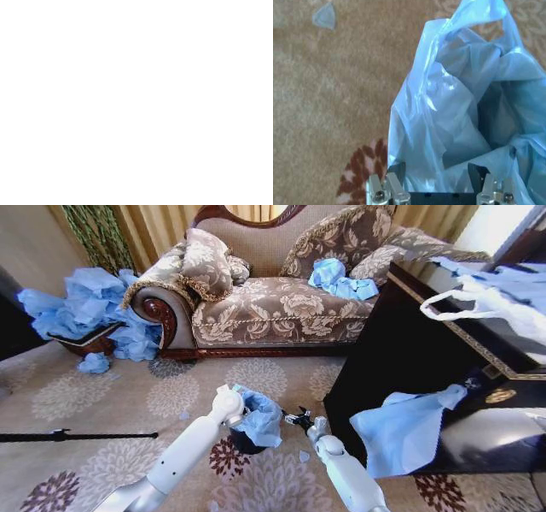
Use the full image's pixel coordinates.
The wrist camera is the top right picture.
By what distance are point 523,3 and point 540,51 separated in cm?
11.9

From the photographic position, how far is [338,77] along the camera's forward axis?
0.489 meters

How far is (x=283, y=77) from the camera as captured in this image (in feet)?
1.594

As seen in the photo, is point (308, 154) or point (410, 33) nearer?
point (308, 154)

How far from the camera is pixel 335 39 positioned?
0.508m

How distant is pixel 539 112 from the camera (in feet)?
0.776

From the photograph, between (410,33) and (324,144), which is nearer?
(324,144)

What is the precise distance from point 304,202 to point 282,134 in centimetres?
12.6

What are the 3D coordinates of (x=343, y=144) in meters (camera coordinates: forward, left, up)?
(0.458, 0.151, -0.073)

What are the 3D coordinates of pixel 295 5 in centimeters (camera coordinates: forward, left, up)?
(52.4, 29.0, 18.7)

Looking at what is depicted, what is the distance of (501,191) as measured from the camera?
0.429 ft

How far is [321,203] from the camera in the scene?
43.3cm

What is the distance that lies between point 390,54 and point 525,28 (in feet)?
1.269

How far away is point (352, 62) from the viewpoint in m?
0.497

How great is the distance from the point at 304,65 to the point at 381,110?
20.7 cm

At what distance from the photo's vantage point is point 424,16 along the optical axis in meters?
0.526
